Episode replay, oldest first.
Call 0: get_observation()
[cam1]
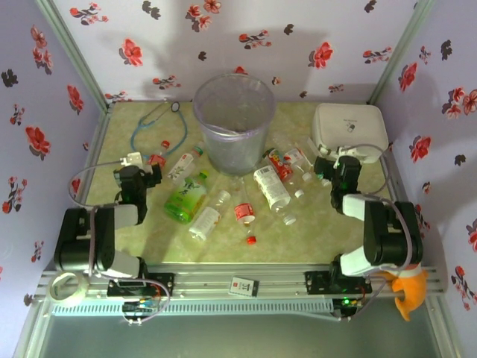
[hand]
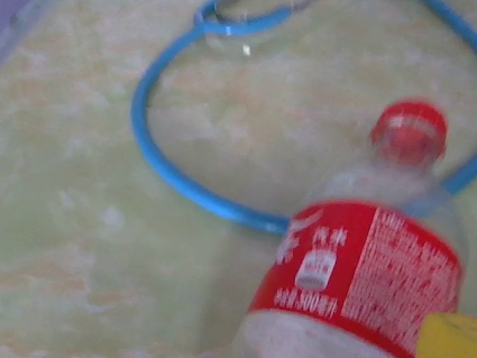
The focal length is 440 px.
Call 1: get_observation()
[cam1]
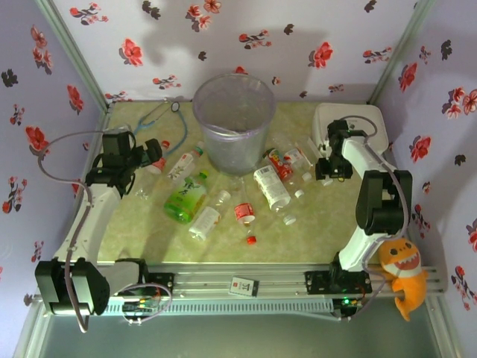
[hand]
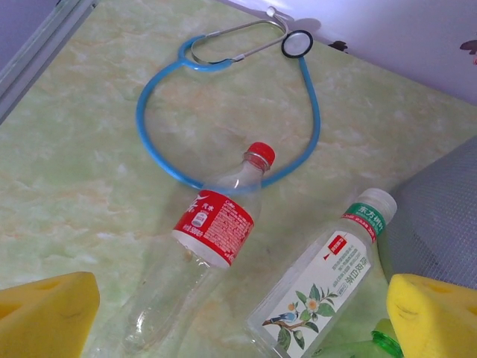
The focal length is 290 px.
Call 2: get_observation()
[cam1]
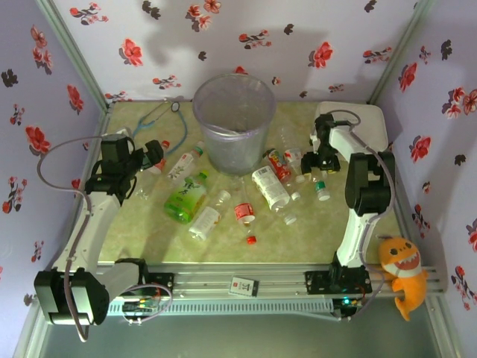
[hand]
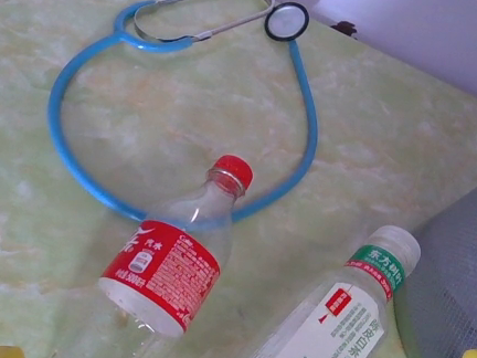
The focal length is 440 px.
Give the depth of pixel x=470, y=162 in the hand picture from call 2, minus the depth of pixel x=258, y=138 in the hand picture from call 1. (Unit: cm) 10.3 centimetres
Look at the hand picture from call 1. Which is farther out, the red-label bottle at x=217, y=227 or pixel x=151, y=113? Pixel x=151, y=113
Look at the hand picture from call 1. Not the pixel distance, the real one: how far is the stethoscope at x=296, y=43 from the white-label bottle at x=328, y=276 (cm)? 33.2 centimetres
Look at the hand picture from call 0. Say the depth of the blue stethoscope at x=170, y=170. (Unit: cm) 22.8 centimetres
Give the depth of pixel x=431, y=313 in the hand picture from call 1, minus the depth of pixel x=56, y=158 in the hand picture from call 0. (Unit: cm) -17.2 centimetres
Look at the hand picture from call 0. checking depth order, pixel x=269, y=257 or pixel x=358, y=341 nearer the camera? Pixel x=358, y=341
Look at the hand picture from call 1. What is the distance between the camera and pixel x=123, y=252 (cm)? 27.9 centimetres
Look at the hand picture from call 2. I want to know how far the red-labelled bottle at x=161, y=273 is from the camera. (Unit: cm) 24.4 centimetres
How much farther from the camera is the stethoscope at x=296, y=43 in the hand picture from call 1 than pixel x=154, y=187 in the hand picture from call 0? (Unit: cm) 19.6 centimetres
